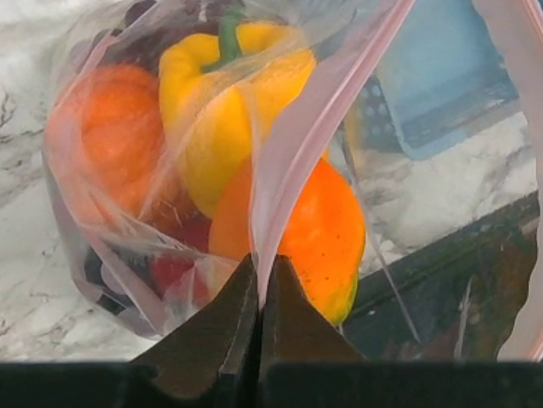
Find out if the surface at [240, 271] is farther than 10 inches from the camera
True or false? false
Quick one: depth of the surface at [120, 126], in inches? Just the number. 8.6
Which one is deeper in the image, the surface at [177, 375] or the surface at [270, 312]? surface at [270, 312]
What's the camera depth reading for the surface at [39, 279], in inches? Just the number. 14.6
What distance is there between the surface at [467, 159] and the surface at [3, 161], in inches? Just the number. 16.1
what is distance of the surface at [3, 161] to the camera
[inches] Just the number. 14.1
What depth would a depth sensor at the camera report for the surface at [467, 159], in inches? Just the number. 21.4
